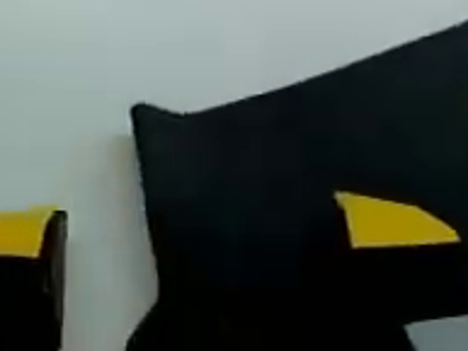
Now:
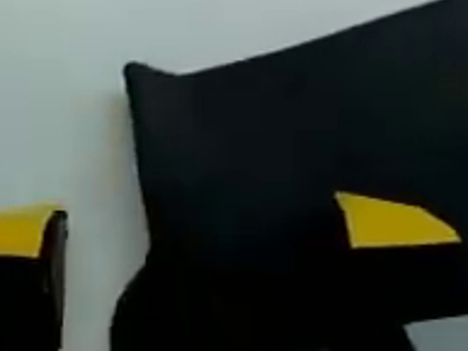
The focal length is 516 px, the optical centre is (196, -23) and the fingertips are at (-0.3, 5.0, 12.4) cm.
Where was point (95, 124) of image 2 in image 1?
[102, 166]
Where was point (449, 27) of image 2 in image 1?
out of view
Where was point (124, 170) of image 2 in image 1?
[133, 214]
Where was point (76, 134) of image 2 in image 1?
[83, 173]
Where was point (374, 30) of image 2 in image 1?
[393, 58]
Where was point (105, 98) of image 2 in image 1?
[112, 140]
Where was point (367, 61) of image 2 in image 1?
[393, 87]
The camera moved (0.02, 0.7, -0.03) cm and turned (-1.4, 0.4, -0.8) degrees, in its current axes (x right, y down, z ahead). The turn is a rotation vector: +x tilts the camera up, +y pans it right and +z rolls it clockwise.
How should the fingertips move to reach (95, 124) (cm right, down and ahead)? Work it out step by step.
In image 1: (102, 166)
Lens distortion: too large to triangulate
Depth by eye ≈ 15.4 cm
Right of the camera ≈ -3.1 cm
Down from the camera ≈ 4.6 cm
Offset = (right, down, depth) − fingertips = (-3.1, 4.6, 15.4) − (-0.3, 5.0, 12.4) = (-2.8, -0.4, 3.0) cm
Between the fingers? no
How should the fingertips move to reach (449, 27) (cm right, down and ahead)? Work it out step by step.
In image 1: out of view, so can't triangulate
Depth by eye ≈ 16.9 cm
Right of the camera ≈ 9.1 cm
Down from the camera ≈ 1.8 cm
Offset = (right, down, depth) − fingertips = (9.1, 1.8, 16.9) − (-0.3, 5.0, 12.4) = (9.4, -3.2, 4.5) cm
Between the fingers? no
